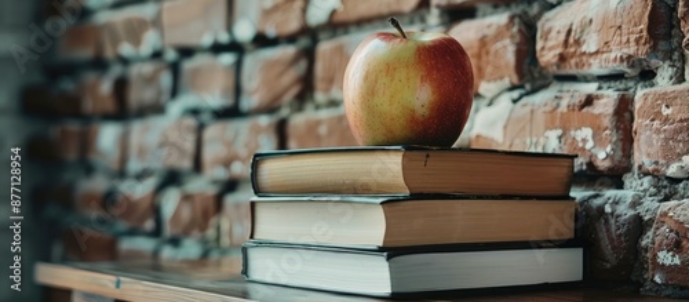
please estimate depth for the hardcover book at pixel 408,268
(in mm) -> 1008 millimeters
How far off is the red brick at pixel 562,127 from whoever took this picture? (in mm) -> 1155 millimeters
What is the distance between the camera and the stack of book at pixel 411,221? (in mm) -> 1013 millimeters
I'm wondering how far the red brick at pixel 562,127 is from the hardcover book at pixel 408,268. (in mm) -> 206 millimeters
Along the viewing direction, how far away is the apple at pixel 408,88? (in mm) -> 1074 millimeters
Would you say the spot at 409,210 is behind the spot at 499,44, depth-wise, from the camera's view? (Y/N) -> N
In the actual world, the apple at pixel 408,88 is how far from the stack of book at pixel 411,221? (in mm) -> 104 millimeters
